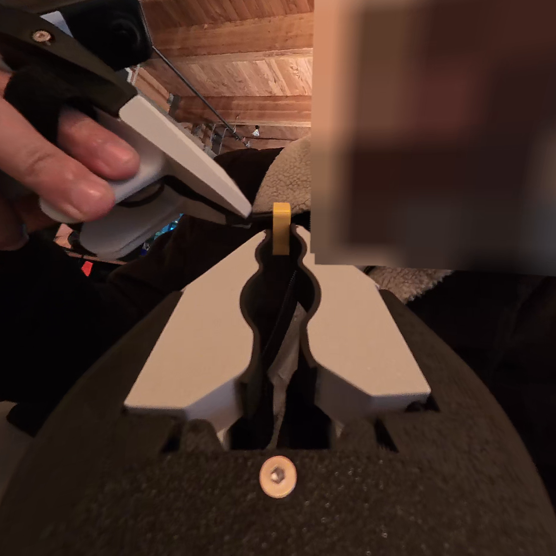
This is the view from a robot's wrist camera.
Estimate the real-world distance between the point at 300,342 and the point at 147,77. Report lengths in inches. Return JSON.
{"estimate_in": 220.6}
Tell me how far into the scene the point at 300,342 sits, measured from the camera. Report lengths in inches. Return JSON.
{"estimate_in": 3.1}
Which of the two, the point at 76,360 or the point at 46,412, is further from the camera? Return JSON.
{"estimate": "point at 46,412"}
In this picture, how far from the camera is the point at 199,180 in inches? Return JSON.
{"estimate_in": 5.0}
If you measured straight from the point at 46,412 to the point at 76,360 with a ruler, what would you get in inches? Return JSON.
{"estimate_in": 5.5}
